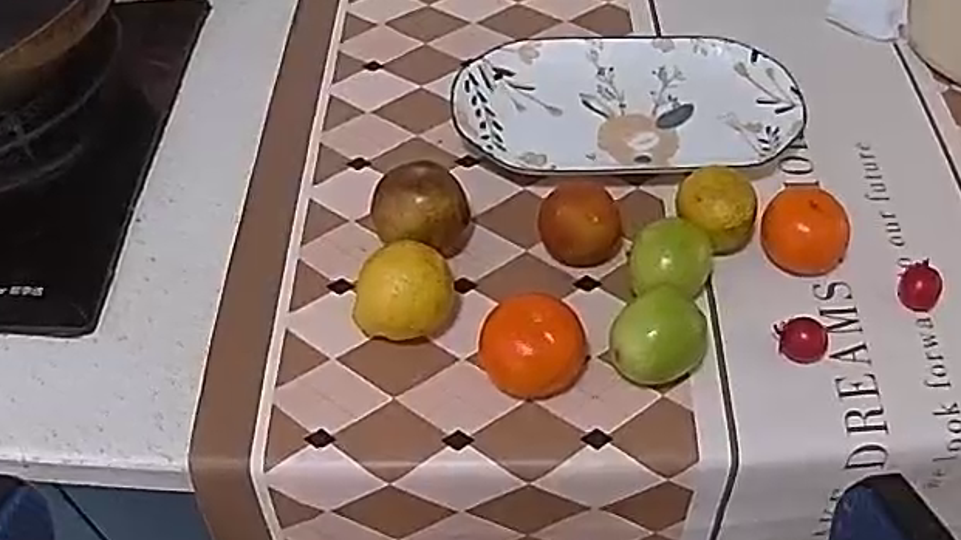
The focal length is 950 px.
Which way should the empty oval patterned plate at pixel 627,105 slide to reach the farther side edge of the photo, right or left?
Answer: left
If the empty oval patterned plate at pixel 627,105 were slid straight up to the top edge of the photo, would it still be in the right half?
Answer: yes
